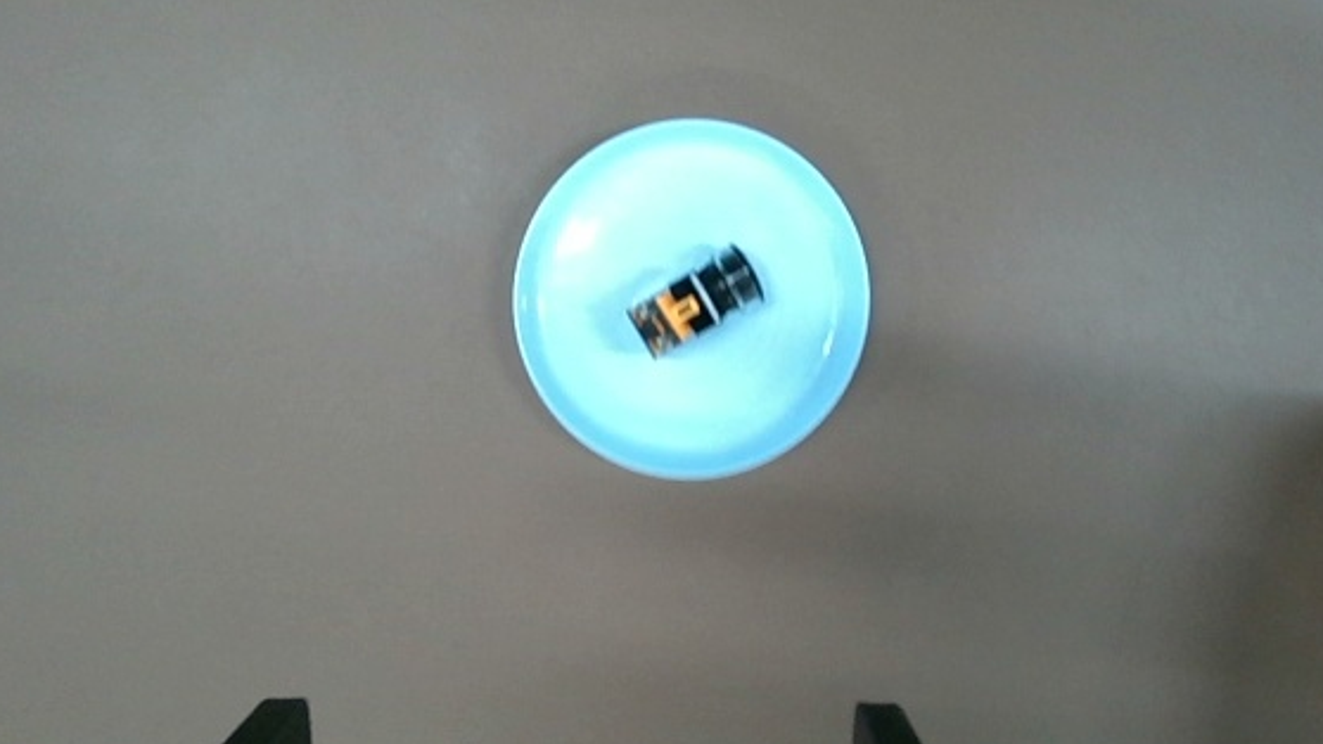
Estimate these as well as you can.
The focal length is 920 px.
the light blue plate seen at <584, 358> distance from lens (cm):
49.7
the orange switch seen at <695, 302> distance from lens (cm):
46.2
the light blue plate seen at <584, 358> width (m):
0.188
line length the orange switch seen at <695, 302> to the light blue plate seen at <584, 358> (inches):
2.9
